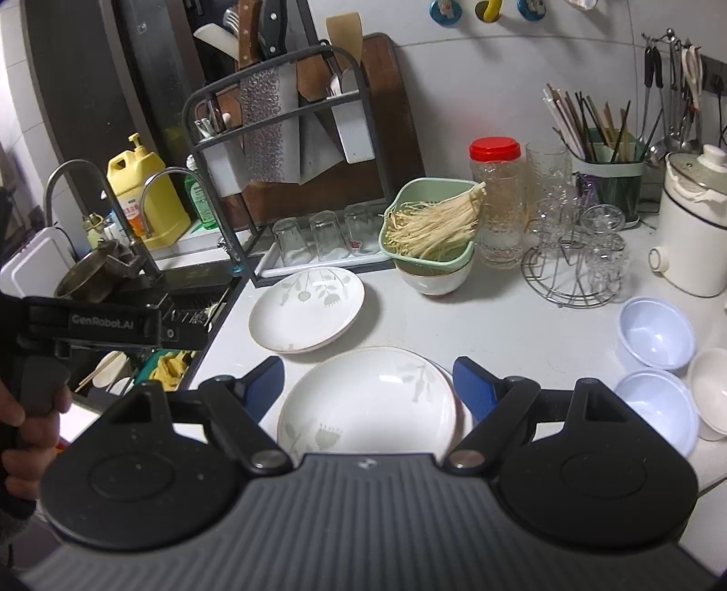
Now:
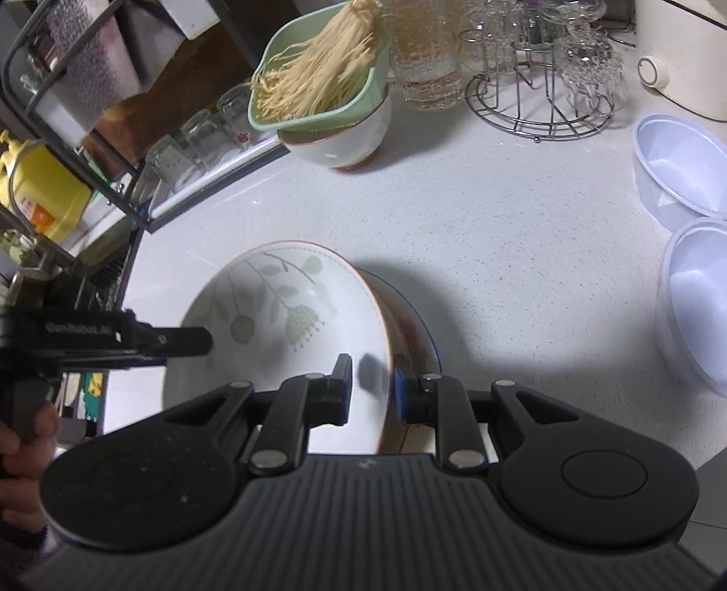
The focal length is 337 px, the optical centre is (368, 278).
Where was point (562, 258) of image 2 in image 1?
[554, 383]
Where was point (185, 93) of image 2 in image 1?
[320, 193]
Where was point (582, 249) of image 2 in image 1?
[567, 380]
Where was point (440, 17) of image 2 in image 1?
[519, 203]
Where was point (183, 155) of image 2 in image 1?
[300, 235]
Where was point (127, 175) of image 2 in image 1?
[247, 232]
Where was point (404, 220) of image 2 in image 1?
[462, 341]
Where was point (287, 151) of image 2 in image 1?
[389, 268]
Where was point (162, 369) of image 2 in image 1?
hidden
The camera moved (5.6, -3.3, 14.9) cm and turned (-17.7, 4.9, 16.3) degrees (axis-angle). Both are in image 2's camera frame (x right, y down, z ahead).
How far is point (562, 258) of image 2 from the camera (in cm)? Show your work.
In image 1: (554, 383)
Lens distortion: too large to triangulate
Estimated depth ≈ 21.2 cm
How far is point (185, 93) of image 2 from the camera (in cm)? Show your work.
In image 1: (320, 193)
Lens distortion: too large to triangulate
Estimated depth ≈ 37.0 cm
